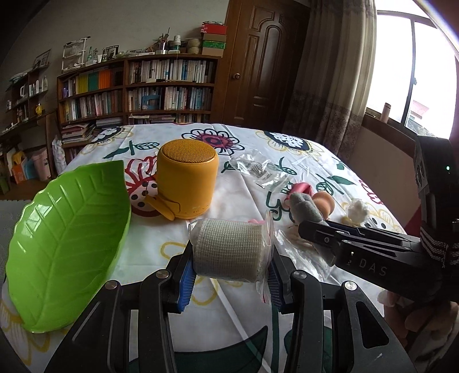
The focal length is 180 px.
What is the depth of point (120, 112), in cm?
123.1
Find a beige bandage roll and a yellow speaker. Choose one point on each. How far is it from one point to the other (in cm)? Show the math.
Beige bandage roll: at (229, 250), depth ≈ 9.2 cm
Yellow speaker: at (186, 181), depth ≈ 17.4 cm
Offset across the image ≈ 6.1 cm
Depth offset = 17.4 − 9.2 = 8.2 cm
Distance = √(offset across the image² + depth offset²) = √(6.1² + 8.2²) = 10.2 cm
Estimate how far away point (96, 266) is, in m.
0.134
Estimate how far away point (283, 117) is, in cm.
176.8
